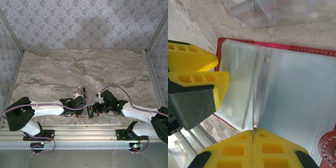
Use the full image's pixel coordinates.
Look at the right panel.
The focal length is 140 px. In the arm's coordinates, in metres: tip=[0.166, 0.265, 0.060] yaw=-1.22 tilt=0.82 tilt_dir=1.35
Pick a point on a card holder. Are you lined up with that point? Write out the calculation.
Card holder: pixel (314, 52)
Going straight down, the gripper lands at: (283, 121)
Gap right in the image ≈ 0.026 m
Gap up in the image ≈ 0.059 m
Image right, in the arm's axes = (cos(yaw), sin(yaw)) = (cos(-1.22), sin(-1.22)) = (0.344, -0.939)
Image up, in the arm's axes = (-sin(yaw), cos(yaw)) = (0.939, 0.344)
Move = gap right * image right + gap up * image up = 0.026 * (0.344, -0.939) + 0.059 * (0.939, 0.344) = (0.064, -0.004) m
Goal = tip + move = (0.166, 0.265) + (0.064, -0.004) = (0.230, 0.261) m
Distance to move = sqrt(0.064^2 + (-0.004)^2) = 0.064 m
Lined up (within 0.02 m)? 0.064 >= 0.02, so no
